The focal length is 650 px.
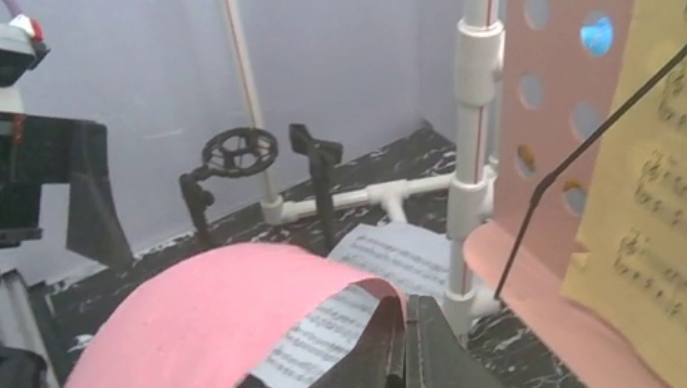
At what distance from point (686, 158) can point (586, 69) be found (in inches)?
2.58

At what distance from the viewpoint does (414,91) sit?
1.228 meters

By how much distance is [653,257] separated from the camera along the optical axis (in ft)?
0.892

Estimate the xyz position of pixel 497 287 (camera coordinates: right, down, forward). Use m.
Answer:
(0.087, 0.053, 0.354)

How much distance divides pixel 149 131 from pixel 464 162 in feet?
1.964

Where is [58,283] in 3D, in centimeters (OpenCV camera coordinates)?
(-41.7, 13.3, 99.9)

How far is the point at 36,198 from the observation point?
513mm

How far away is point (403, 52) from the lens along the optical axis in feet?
3.828

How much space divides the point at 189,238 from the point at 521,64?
0.802 meters

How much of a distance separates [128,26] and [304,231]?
38.1 cm

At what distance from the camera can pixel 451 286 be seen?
0.666 metres

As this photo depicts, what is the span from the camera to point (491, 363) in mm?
801

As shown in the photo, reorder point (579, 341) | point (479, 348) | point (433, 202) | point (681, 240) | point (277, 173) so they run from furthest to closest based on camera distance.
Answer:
point (277, 173), point (433, 202), point (479, 348), point (579, 341), point (681, 240)

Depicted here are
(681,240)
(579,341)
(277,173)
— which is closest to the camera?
(681,240)

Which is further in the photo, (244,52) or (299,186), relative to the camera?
(299,186)

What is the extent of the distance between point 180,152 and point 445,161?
446 mm

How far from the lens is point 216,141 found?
2.866ft

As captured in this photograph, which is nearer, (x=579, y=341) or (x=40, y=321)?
(x=579, y=341)

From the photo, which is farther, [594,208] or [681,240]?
[594,208]

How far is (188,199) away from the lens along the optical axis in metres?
0.842

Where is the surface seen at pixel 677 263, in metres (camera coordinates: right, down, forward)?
(0.142, 0.030, 0.259)

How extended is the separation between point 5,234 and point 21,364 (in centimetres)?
27.9

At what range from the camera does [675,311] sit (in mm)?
267
